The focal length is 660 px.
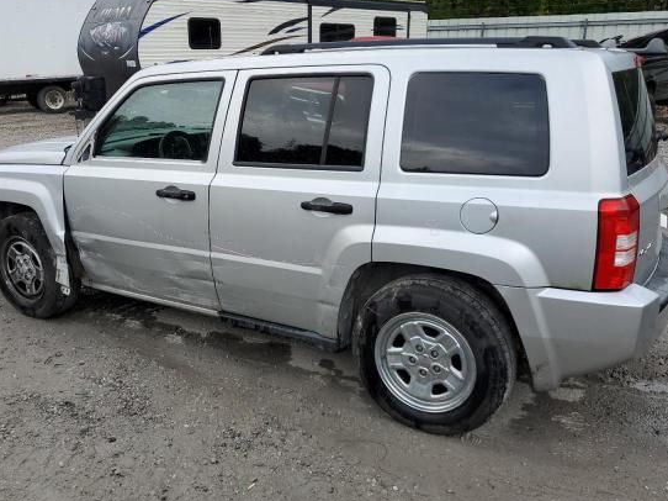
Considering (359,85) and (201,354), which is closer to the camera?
(359,85)

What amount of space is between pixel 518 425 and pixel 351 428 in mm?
829

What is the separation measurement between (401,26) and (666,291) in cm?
1580

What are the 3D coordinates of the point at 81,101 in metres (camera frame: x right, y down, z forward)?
(-5.11, -3.01, 13.14)

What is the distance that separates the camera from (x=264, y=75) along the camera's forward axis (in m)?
3.45

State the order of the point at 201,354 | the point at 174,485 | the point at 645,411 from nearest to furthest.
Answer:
the point at 174,485 → the point at 645,411 → the point at 201,354

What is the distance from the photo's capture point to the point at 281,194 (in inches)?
130

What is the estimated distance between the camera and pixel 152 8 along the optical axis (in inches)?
484

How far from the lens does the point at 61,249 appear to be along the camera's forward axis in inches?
166

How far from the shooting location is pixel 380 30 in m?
17.3

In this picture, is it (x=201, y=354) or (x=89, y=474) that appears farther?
(x=201, y=354)

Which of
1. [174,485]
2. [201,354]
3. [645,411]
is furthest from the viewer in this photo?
[201,354]

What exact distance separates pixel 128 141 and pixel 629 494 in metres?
3.21

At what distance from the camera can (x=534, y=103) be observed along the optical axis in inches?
110

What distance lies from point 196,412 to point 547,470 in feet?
5.70

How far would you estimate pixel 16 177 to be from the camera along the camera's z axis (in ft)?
14.4

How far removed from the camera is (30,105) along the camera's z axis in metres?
20.2

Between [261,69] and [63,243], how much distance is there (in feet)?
5.90

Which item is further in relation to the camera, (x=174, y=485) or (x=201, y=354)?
(x=201, y=354)

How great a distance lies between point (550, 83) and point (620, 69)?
0.42m

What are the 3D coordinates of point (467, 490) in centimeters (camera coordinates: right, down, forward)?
(57, 102, 285)

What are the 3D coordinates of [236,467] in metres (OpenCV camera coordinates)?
(-0.45, 0.99, 3.01)

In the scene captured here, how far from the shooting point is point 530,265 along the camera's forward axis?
278 cm
